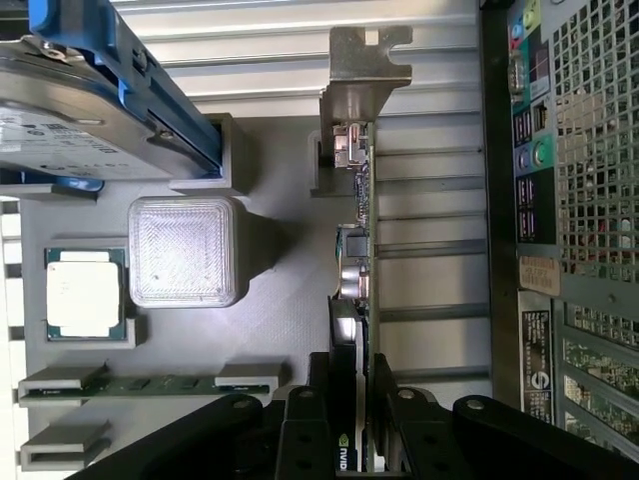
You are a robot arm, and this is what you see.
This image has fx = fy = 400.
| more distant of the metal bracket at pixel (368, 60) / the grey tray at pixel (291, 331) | grey tray |
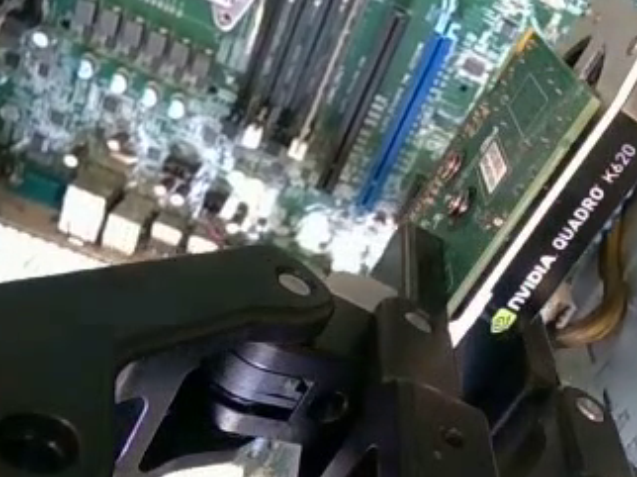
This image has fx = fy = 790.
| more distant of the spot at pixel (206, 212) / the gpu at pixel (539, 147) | spot at pixel (206, 212) |
